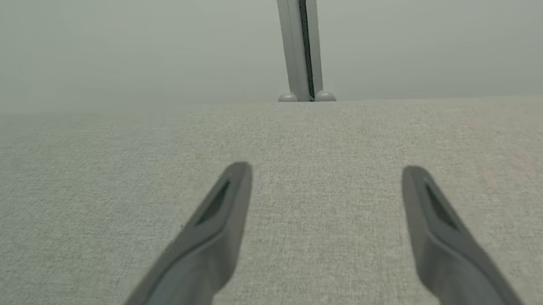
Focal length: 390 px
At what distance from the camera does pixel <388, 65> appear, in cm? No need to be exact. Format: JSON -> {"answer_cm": 66}
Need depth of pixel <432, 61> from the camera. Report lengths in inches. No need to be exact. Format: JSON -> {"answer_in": 25}
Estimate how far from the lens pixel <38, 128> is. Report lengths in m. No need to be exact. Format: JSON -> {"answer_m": 0.47}
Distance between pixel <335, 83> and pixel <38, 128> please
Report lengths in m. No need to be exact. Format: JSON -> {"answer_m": 0.46}
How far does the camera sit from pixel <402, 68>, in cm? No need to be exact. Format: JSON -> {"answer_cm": 66}
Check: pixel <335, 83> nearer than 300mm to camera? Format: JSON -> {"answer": false}
